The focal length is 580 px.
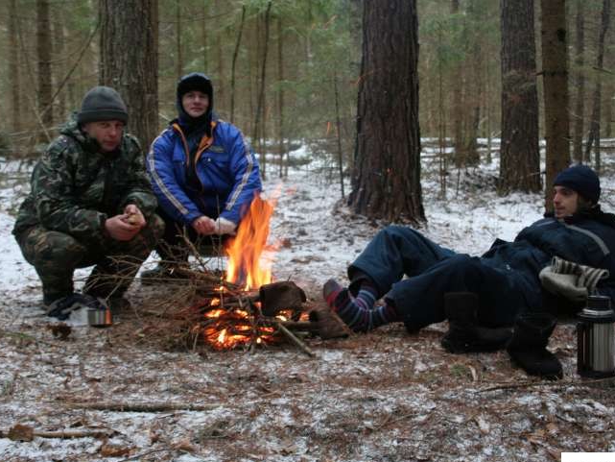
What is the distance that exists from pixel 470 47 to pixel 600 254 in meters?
11.6

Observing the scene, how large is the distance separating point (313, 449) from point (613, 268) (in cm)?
252

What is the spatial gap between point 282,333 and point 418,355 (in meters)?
0.90

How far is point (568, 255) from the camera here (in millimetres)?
3893

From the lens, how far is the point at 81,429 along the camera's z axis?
2.52 metres

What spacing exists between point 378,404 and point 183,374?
3.81ft

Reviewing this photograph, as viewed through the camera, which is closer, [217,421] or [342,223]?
[217,421]

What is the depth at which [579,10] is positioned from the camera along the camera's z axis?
17322 mm

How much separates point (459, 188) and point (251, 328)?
933cm

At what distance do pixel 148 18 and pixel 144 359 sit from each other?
3912 millimetres

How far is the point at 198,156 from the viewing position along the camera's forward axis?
5.02 meters

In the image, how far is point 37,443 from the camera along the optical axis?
7.94 feet

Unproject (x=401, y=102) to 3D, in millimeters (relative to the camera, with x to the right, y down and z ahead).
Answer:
(1180, -1612, 7274)

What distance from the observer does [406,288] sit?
3.86 m

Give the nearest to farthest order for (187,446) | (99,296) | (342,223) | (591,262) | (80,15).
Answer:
(187,446) → (591,262) → (99,296) → (342,223) → (80,15)

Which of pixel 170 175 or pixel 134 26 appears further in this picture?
pixel 134 26

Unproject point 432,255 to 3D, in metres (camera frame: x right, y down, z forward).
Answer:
(0.94, 0.18, 4.35)

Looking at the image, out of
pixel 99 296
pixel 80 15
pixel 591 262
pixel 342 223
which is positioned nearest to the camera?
pixel 591 262

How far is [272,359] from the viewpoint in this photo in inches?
139

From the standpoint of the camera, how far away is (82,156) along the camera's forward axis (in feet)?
14.4

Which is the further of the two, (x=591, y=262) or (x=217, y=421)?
(x=591, y=262)

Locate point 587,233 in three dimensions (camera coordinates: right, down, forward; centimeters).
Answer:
(189, 2, 390)

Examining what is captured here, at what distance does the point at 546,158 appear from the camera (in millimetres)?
5393
